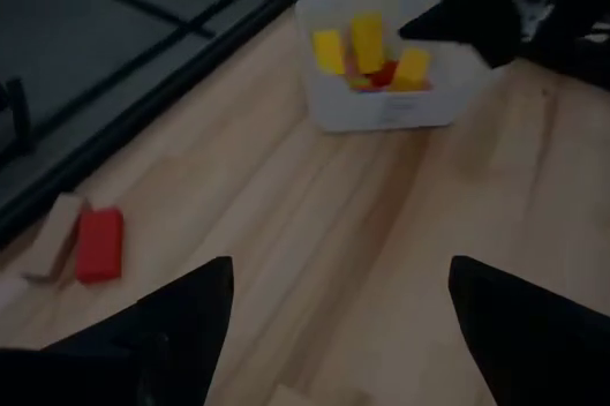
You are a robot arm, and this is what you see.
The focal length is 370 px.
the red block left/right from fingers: Left by 7.2 inches.
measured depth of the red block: 11.9 inches.
